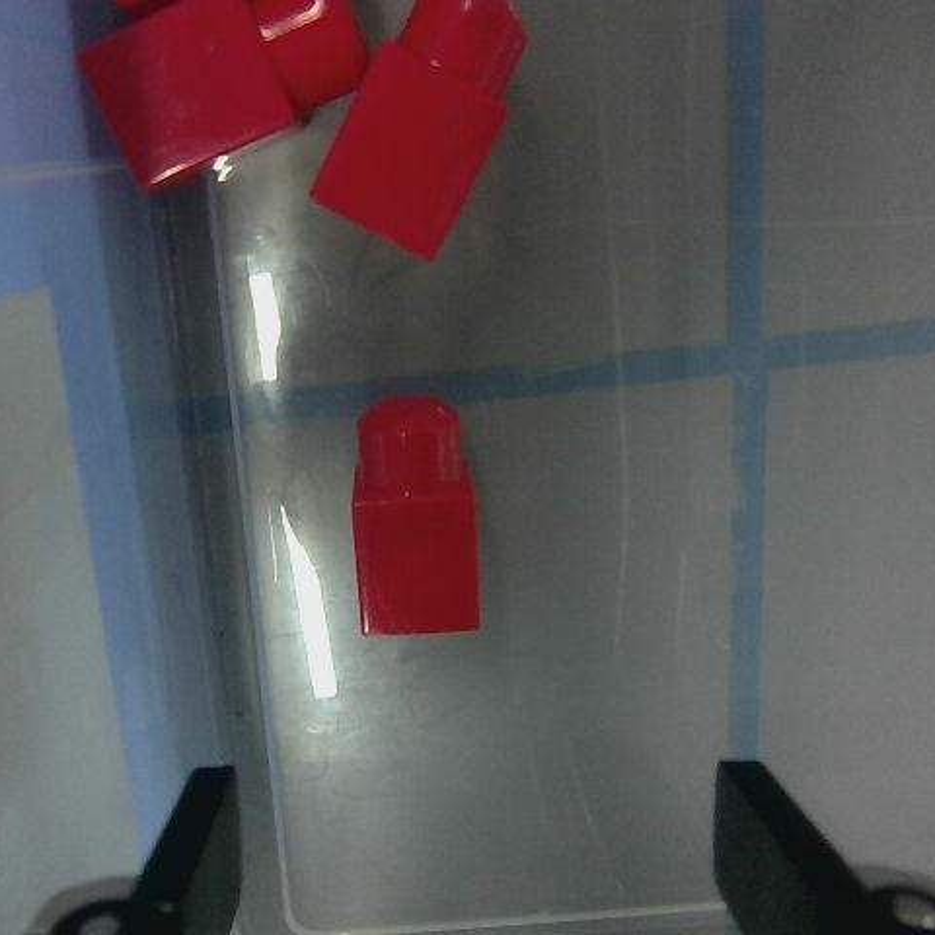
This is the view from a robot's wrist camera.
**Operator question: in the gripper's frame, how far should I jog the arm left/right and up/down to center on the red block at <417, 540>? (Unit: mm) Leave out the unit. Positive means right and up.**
[-9, 33]

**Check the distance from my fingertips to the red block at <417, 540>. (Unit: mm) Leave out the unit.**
73

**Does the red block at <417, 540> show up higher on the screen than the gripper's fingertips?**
yes

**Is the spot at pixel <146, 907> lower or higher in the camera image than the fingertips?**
lower

